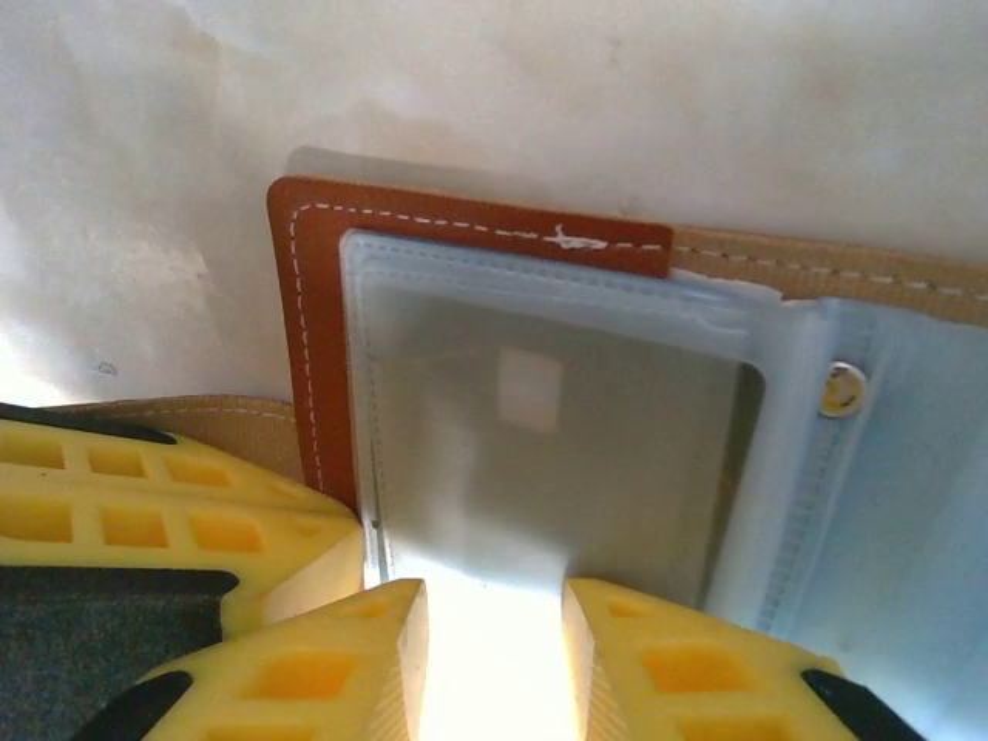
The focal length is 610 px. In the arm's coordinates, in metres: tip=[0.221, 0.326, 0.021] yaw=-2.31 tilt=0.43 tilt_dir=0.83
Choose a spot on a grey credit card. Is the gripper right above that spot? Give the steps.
Grey credit card: pixel (541, 463)
Where the gripper would land: (515, 577)
Offset right in the image ≈ 0.004 m
Offset up in the image ≈ 0.022 m
Image right, in the arm's axes = (cos(yaw), sin(yaw)) = (cos(-2.31), sin(-2.31)) = (-0.674, -0.739)
Image up, in the arm's axes = (-sin(yaw), cos(yaw)) = (0.739, -0.674)
Move = offset right × image right + offset up × image up = 0.004 × (-0.674, -0.739) + 0.022 × (0.739, -0.674) = (0.014, -0.018) m
Target = tip + move = (0.221, 0.326) + (0.014, -0.018) = (0.235, 0.308) m
Distance to move = √(0.014² + (-0.018)²) = 0.023 m
Lined up (within 0.02 m)? 0.023 ≥ 0.02, so no
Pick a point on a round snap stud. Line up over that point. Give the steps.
Round snap stud: pixel (839, 389)
Where the gripper would land: (515, 577)
Offset right in the image ≈ 0.039 m
Offset up in the image ≈ 0.041 m
Image right, in the arm's axes = (cos(yaw), sin(yaw)) = (cos(-2.31), sin(-2.31)) = (-0.674, -0.739)
Image up, in the arm's axes = (-sin(yaw), cos(yaw)) = (0.739, -0.674)
Move = offset right × image right + offset up × image up = 0.039 × (-0.674, -0.739) + 0.041 × (0.739, -0.674) = (0.004, -0.056) m
Target = tip + move = (0.221, 0.326) + (0.004, -0.056) = (0.225, 0.270) m
Distance to move = √(0.004² + (-0.056)²) = 0.056 m
Lined up before moving (within 0.02 m)? 0.056 ≥ 0.02, so no
